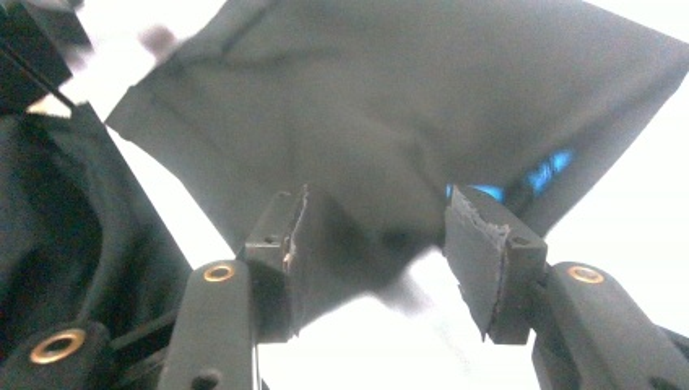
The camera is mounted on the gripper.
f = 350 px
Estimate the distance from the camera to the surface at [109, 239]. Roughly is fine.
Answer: Approximately 8 inches.
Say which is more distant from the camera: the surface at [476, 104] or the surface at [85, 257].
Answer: The surface at [85, 257].
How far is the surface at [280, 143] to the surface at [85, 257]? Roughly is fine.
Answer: Approximately 6 inches.
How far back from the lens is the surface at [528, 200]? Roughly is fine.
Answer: Approximately 4 inches.
